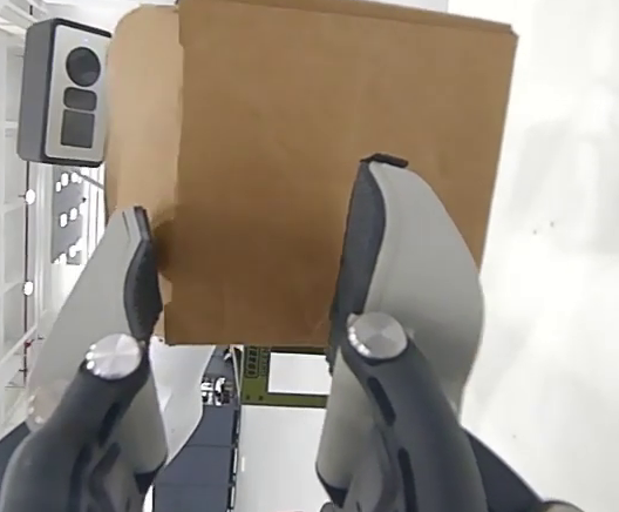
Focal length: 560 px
Which has more distance from the camera: the spot at pixel x=182, y=145 or the spot at pixel x=415, y=271?
the spot at pixel x=182, y=145

hey which is further back, the spot at pixel x=126, y=254 or the carton at x=334, y=145
the carton at x=334, y=145

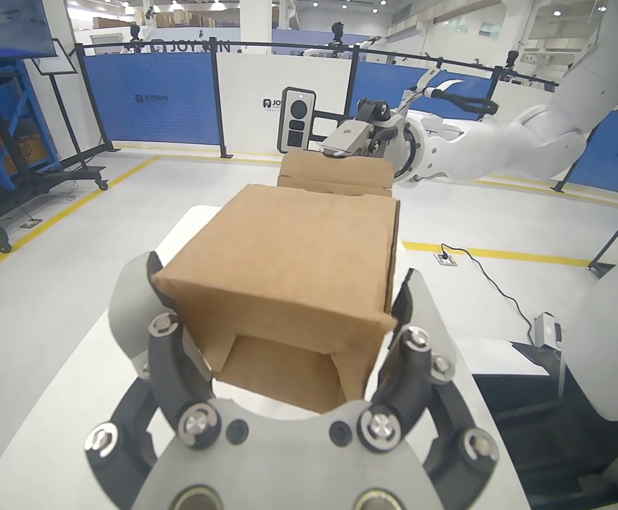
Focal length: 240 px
Which has more distance from the camera: the carton at x=294, y=243 or the spot at pixel x=360, y=205?
the spot at pixel x=360, y=205

hey which is further back, the spot at pixel x=414, y=224 or the spot at pixel x=74, y=481
the spot at pixel x=414, y=224

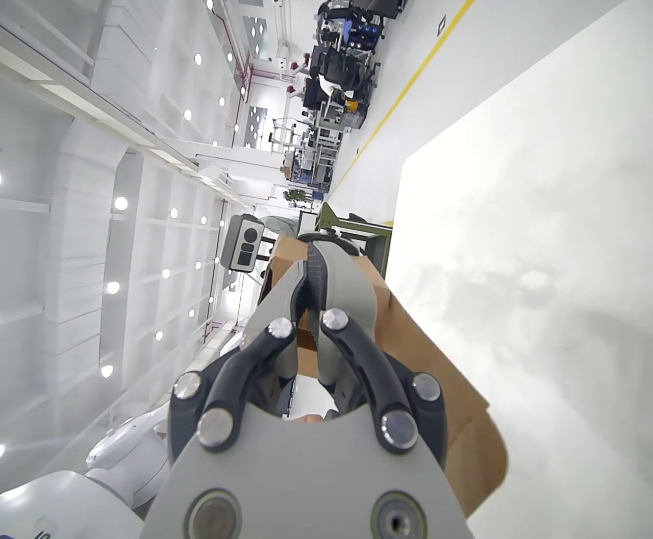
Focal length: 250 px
Which has more distance from the camera: the spot at pixel x=328, y=104 or the spot at pixel x=483, y=128?
the spot at pixel x=328, y=104

hey which is further back, the spot at pixel x=335, y=37 or the spot at pixel x=219, y=68
the spot at pixel x=219, y=68

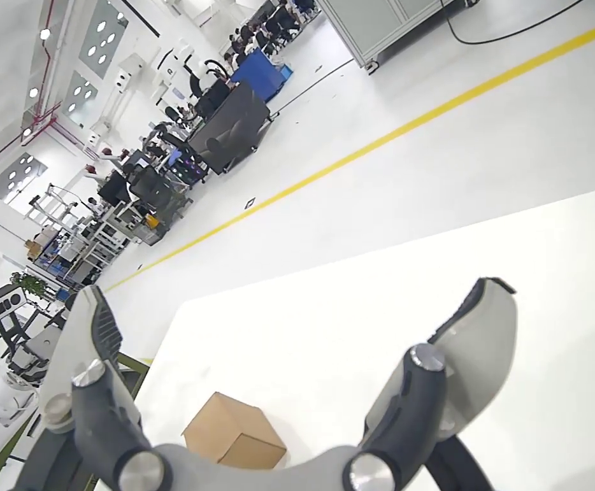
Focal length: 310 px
Which has more distance from the camera: the spot at pixel x=92, y=351 or the carton at x=235, y=432?
the carton at x=235, y=432

hey which is further back, the spot at pixel x=40, y=5 or the spot at pixel x=179, y=53
the spot at pixel x=40, y=5

